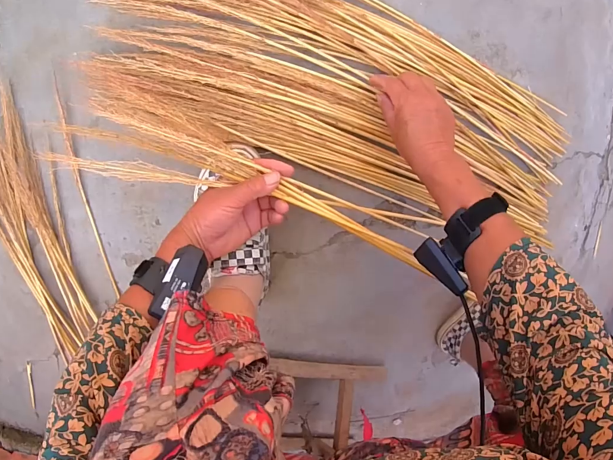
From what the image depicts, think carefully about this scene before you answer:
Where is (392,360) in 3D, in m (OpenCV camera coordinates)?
(0.163, 0.239, 0.637)

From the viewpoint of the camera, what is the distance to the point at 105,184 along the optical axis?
44.6 centimetres

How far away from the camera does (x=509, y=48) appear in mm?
451

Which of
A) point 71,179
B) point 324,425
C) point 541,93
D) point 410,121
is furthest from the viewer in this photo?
point 324,425

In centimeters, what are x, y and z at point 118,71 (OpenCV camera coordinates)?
(-22.1, -19.5, 37.0)

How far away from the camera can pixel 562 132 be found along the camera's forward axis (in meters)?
0.509

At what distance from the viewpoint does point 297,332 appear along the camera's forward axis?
1.900 feet

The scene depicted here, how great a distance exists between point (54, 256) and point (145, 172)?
26.1cm

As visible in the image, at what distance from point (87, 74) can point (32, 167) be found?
0.159m

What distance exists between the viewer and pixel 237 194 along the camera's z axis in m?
0.373

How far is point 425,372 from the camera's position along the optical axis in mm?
670

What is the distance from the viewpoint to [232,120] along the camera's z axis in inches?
16.67

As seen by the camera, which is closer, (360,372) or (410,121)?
(410,121)

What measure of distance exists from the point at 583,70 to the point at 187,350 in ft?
2.447

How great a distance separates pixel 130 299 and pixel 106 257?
22.3 centimetres

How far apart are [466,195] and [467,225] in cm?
3.1

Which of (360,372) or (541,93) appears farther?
(360,372)

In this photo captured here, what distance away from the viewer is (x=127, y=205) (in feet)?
1.527

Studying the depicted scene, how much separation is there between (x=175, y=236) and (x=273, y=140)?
0.168 m

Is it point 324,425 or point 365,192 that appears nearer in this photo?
point 365,192

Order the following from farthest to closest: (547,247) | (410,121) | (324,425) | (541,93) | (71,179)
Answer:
(324,425) → (547,247) → (541,93) → (71,179) → (410,121)

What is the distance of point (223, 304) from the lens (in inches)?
14.20

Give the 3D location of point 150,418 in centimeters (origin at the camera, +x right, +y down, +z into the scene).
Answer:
(-8.4, 10.2, 16.7)
